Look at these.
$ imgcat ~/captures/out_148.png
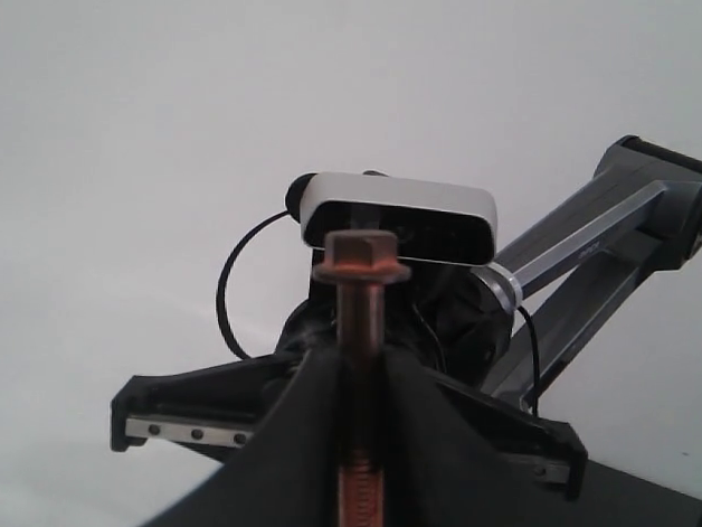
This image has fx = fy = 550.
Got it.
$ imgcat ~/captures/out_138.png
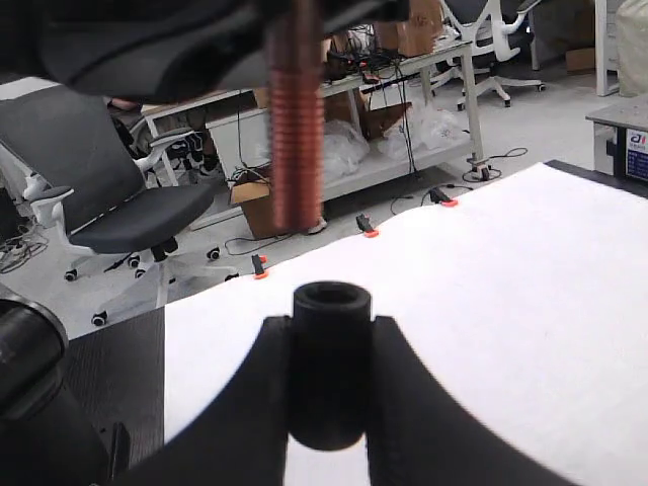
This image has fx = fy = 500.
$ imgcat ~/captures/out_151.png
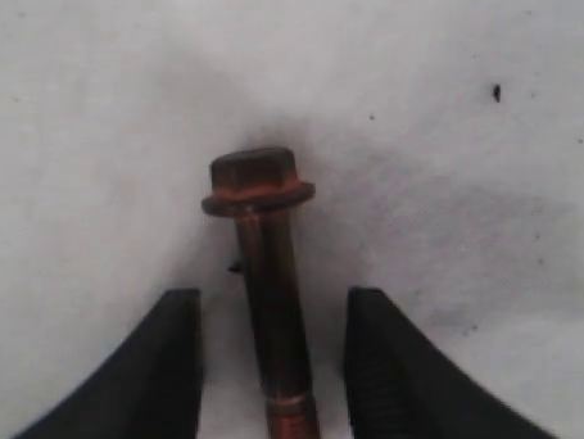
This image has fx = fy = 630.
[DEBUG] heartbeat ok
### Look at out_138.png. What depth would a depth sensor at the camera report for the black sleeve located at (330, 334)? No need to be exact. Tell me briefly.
10 cm from the camera.

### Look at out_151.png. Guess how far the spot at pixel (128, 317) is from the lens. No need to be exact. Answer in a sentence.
I'd say 12 cm.

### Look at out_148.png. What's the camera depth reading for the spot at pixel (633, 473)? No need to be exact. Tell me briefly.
Depth: 76 cm.

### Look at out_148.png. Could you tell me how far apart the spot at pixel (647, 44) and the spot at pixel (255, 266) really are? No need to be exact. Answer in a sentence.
It's about 55 cm.

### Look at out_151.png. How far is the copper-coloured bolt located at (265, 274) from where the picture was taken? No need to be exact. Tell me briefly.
11 cm, roughly.

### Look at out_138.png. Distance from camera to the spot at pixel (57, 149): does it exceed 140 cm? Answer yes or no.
yes

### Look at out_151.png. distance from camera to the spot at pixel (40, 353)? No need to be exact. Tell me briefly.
Somewhere near 12 cm.

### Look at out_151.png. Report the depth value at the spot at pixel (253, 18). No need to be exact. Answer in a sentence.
It's roughly 12 cm from the lens.

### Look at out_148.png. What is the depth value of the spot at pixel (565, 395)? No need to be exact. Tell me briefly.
Close to 73 cm.

